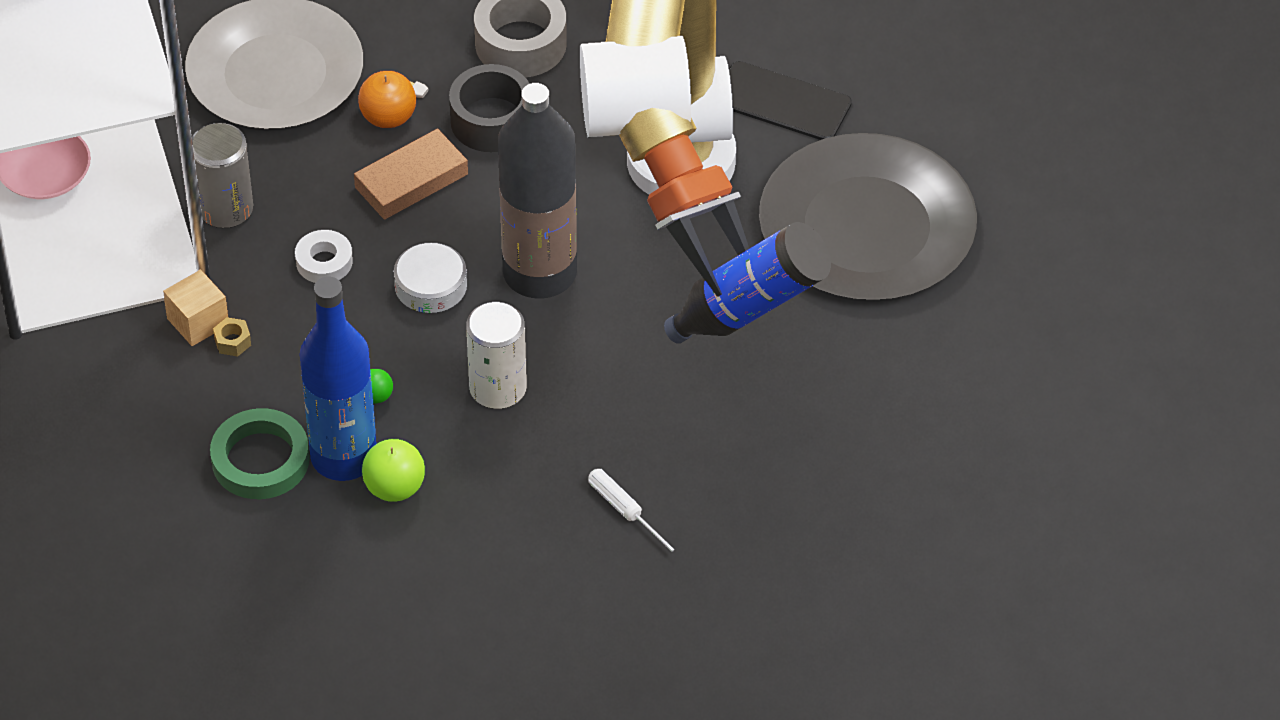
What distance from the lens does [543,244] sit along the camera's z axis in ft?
14.602

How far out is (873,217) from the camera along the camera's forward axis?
4.602 metres

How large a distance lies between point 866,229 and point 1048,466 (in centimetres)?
39.8

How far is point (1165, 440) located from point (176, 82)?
119.1 cm

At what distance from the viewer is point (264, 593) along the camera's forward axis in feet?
14.003

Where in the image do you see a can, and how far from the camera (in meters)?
(496, 355), 4.344 meters

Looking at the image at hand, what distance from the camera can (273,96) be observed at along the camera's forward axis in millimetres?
4717

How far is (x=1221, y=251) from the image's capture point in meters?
4.577

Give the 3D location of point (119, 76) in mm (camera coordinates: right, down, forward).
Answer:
(-583, -317, 4312)

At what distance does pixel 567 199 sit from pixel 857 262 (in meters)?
0.377

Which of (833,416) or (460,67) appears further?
(460,67)

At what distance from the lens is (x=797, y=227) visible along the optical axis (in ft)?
13.188

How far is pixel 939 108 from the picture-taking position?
185.62 inches

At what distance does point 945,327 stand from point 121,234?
983 mm

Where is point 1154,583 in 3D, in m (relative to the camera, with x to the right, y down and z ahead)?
(0.572, 0.248, 4.281)

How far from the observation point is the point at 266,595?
13.998 ft

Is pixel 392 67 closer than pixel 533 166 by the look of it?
No
